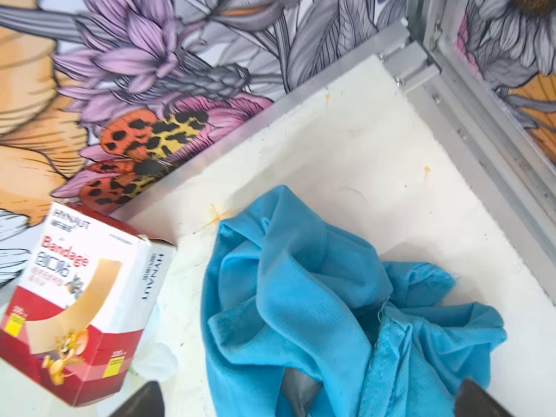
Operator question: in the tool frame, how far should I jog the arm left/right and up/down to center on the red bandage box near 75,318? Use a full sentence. To center the red bandage box near 75,318 on the tool axis, the gripper moves 190 mm to the left and 95 mm down.
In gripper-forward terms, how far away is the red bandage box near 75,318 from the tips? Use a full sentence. The approach-axis offset between the TCP and the red bandage box near 75,318 is 135 mm.
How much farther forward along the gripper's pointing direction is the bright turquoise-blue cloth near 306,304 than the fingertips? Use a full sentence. Projected onto the approach axis, the distance from the fingertips to the bright turquoise-blue cloth near 306,304 comes to 61 mm.
